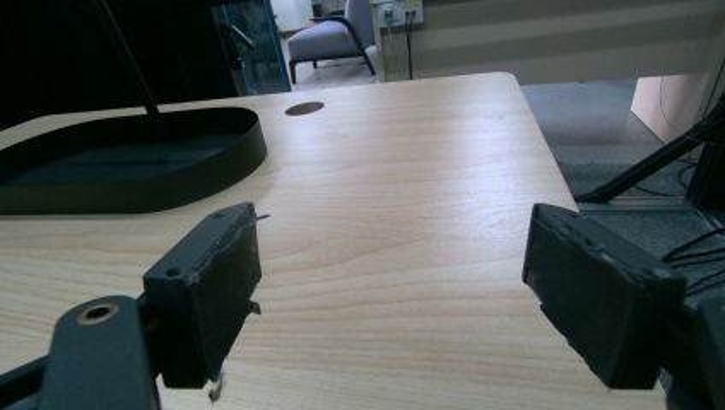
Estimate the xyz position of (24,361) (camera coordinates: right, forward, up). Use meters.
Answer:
(-0.160, 0.176, -0.075)

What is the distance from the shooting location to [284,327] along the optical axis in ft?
0.561

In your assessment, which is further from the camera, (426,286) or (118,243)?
(118,243)

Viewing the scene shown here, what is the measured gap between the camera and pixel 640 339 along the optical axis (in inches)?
2.53

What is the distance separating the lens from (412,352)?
15.0 cm

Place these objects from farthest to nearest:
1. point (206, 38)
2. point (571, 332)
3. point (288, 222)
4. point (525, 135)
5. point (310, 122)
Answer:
1. point (206, 38)
2. point (310, 122)
3. point (525, 135)
4. point (288, 222)
5. point (571, 332)

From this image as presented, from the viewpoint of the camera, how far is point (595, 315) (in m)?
0.071

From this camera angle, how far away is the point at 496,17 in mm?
1325

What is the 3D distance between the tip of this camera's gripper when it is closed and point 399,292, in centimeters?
7.7

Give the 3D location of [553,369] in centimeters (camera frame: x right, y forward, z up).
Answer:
(7.0, 13.5, -6.0)

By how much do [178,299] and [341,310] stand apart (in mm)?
117

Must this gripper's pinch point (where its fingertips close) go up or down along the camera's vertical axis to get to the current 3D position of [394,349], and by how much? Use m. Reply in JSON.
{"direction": "down", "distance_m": 0.053}

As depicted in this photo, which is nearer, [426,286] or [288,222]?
[426,286]

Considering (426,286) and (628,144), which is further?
(628,144)

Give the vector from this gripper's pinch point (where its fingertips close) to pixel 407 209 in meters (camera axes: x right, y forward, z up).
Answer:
(0.021, 0.128, 0.004)

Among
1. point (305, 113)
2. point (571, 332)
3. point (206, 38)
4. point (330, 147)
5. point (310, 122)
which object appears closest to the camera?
point (571, 332)

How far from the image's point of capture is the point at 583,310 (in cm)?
7.5

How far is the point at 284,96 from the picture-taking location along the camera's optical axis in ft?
1.780

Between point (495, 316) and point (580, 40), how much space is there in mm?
1498

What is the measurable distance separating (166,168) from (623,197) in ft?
4.971

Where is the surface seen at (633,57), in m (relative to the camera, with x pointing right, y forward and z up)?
(0.964, 1.308, 0.524)

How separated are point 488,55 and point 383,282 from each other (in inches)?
56.10

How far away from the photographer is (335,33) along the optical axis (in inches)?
101.76

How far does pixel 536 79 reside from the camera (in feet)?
4.603

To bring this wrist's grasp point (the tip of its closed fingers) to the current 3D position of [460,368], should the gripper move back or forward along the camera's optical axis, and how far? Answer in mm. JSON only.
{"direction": "forward", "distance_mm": 29}

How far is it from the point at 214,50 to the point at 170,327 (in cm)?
157.5

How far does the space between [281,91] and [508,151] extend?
6.390 feet
